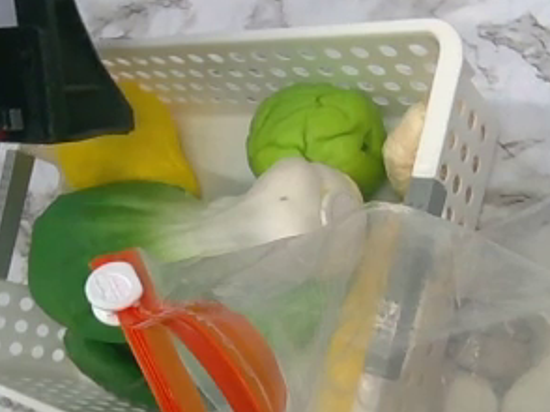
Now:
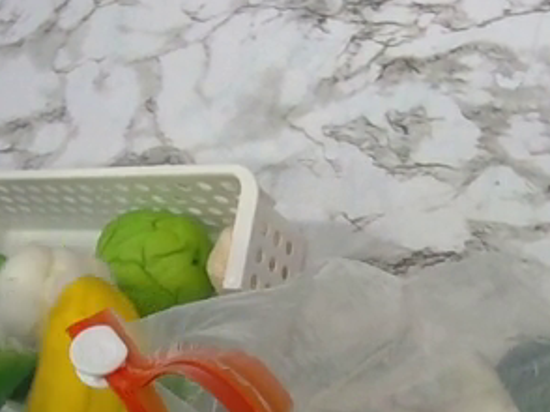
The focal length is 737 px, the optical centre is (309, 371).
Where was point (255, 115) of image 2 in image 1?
[397, 8]
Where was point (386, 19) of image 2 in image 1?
out of view
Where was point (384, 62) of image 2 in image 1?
out of view
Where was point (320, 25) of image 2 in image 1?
out of view
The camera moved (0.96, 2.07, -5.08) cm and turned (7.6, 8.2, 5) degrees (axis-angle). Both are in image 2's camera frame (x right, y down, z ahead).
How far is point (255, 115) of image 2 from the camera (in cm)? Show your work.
In image 1: (397, 8)
Lens distortion: small
Without the rotation = (397, 8) rotated by (-7.6, -8.2, -5) degrees = (263, 122)
Disparity in x = 263 - 255 = 8 px, too small to triangulate
Depth ≈ 48.0 cm
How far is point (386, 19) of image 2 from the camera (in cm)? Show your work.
In image 1: out of view, so can't triangulate
Depth ≈ 44.7 cm
